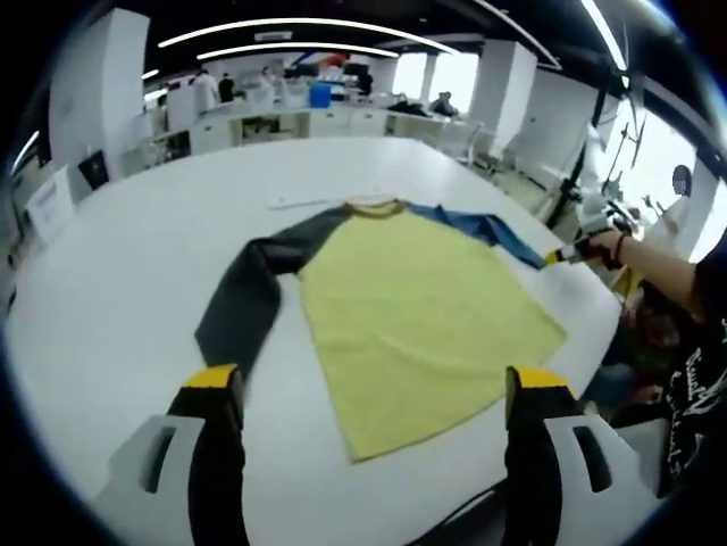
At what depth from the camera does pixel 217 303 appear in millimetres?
275

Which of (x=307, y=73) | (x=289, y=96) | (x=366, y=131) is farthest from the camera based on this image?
(x=307, y=73)

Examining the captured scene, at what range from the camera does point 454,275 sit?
375 millimetres

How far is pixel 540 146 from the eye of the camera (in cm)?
353.0

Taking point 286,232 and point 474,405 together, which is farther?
point 286,232

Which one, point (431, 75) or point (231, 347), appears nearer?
point (231, 347)

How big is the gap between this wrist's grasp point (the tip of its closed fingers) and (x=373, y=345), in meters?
0.15

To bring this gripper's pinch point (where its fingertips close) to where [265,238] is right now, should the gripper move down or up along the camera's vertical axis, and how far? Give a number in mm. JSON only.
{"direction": "up", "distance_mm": 98}

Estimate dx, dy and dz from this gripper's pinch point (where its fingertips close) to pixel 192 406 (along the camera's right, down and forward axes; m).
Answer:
(-0.062, -0.001, -0.067)

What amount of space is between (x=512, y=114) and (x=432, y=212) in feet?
14.15

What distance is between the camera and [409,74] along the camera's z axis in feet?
14.91

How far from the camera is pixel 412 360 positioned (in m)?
0.26

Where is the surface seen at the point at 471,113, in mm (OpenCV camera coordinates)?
(1892, -2956, 3618)

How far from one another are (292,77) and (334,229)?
5.96 metres

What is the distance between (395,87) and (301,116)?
4.26 meters

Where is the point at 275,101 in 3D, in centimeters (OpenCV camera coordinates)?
(-96.4, -165.1, 183.0)

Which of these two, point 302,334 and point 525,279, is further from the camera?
point 525,279

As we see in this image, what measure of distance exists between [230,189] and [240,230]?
0.21 metres

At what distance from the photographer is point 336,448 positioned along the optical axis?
0.588 feet

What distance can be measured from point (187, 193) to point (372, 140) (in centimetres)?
79.4

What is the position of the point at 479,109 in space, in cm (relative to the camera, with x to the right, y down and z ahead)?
(197.4, -291.8, 341.3)

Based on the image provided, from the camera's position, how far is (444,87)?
4302 millimetres

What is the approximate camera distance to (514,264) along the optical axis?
0.43 metres

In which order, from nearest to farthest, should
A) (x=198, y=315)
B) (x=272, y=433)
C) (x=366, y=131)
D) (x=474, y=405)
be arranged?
1. (x=272, y=433)
2. (x=474, y=405)
3. (x=198, y=315)
4. (x=366, y=131)

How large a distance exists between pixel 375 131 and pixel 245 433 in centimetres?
261.7

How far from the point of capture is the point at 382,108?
2301 mm

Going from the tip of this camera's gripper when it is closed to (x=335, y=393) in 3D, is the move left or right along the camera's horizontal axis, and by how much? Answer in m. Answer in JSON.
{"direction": "left", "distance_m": 0.035}
